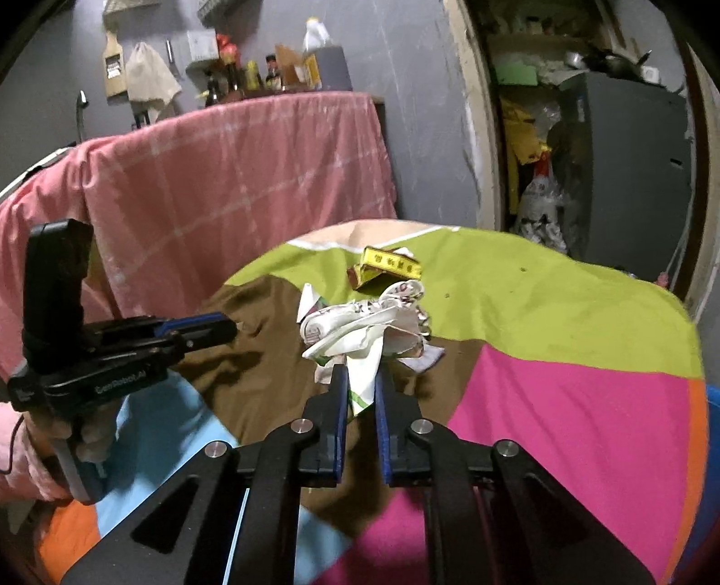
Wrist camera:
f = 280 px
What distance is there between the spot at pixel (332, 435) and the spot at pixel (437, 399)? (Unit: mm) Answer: 94 mm
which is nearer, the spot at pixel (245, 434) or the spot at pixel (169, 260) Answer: The spot at pixel (245, 434)
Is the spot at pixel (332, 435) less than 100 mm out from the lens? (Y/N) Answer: Y
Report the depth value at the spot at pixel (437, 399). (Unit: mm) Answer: 152 mm
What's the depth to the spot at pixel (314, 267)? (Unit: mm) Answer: 309 mm
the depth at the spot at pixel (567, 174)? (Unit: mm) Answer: 971 mm
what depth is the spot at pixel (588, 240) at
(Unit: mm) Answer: 772 mm
